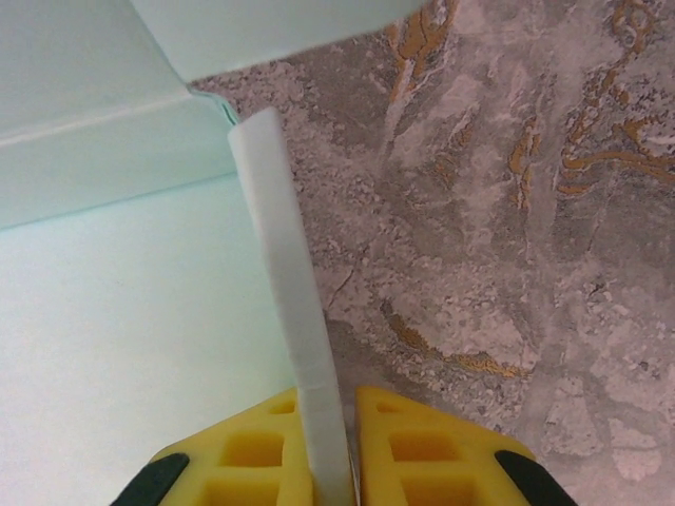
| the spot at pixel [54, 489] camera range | 9.7 centimeters |
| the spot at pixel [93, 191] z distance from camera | 8.7 centimeters |
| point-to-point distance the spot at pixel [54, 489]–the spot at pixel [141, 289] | 5.4 centimeters |
